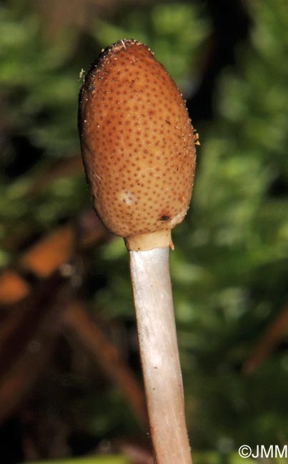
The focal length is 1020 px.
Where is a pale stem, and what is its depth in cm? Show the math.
Position in the image: (159, 355)
Endpoints: (146, 250), (172, 462)
Apparent size = sqrt((172 - 146)^2 + (462 - 250)^2) = 214 px
True size: about 1.2 cm
Distance from the camera = focal length * true size / apparent size = 1020 * 1.2 / 214 = 5.7 cm
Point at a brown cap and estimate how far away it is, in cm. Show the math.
Position in the image: (136, 145)
Endpoints: (121, 41), (150, 248)
Apparent size = sqrt((150 - 121)^2 + (248 - 41)^2) = 209 px
True size: about 1.1 cm
Distance from the camera = focal length * true size / apparent size = 1020 * 1.1 / 209 = 5.4 cm
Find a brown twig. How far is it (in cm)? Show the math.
Position in the image: (105, 357)
Endpoints: (69, 305), (146, 425)
Apparent size = sqrt((146 - 69)^2 + (425 - 305)^2) = 143 px
True size: about 1.1 cm
Distance from the camera = focal length * true size / apparent size = 1020 * 1.1 / 143 = 7.8 cm
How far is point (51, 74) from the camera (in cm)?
10.6
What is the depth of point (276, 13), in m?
0.10
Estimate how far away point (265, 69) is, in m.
0.10
